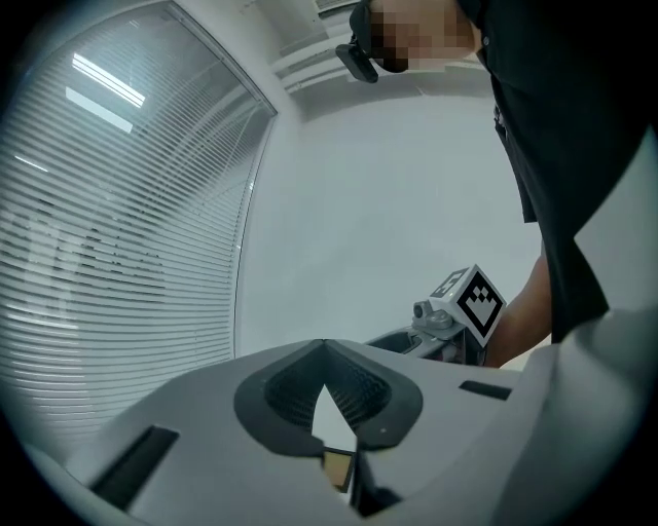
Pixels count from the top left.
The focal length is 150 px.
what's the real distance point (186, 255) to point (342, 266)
0.671 meters.
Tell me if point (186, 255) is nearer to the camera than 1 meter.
Yes.
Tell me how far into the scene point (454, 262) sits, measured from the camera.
0.606 meters.
